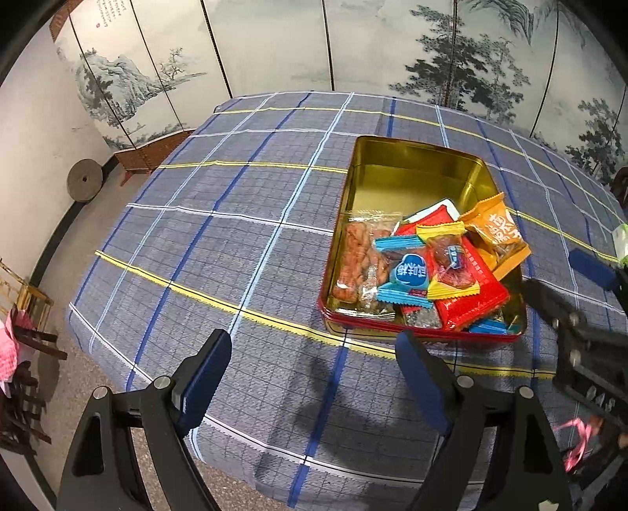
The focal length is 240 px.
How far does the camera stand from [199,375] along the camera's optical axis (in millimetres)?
75

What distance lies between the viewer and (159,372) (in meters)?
0.196

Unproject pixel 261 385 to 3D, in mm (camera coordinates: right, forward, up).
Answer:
(-44, 186, -100)

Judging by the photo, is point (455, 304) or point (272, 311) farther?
point (272, 311)

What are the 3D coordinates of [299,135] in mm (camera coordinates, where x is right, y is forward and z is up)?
(-24, 374, 227)

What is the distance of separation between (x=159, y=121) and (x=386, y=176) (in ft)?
5.222

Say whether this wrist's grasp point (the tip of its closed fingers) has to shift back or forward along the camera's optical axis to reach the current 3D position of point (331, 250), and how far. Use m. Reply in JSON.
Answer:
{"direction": "forward", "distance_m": 0.056}

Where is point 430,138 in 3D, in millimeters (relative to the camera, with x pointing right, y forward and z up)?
(206, 345, 227)

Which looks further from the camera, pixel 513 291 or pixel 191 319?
pixel 191 319

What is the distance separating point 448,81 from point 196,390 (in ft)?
3.630

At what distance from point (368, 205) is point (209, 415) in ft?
0.911

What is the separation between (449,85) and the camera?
2.087 feet

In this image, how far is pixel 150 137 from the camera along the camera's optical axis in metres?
1.224

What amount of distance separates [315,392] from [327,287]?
8.7 cm

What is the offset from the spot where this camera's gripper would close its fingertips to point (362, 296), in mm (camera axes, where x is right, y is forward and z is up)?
(37, 44, 14)

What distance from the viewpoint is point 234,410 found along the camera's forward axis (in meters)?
0.175

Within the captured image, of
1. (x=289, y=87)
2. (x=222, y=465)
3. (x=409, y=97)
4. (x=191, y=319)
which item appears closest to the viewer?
(x=222, y=465)

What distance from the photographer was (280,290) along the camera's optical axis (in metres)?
0.230

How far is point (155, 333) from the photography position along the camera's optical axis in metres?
0.218

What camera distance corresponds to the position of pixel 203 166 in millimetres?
366

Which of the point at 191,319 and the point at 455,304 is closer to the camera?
the point at 455,304

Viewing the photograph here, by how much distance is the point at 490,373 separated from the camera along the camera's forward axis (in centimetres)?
16.1

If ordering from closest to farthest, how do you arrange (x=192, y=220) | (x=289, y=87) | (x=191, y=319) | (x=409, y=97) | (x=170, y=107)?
1. (x=191, y=319)
2. (x=192, y=220)
3. (x=409, y=97)
4. (x=289, y=87)
5. (x=170, y=107)

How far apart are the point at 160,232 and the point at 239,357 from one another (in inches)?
8.80

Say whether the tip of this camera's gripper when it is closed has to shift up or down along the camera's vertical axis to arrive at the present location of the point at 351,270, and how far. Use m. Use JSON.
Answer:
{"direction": "up", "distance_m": 0.032}

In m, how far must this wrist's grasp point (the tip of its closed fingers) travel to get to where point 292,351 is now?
0.078

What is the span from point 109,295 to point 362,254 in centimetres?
33.8
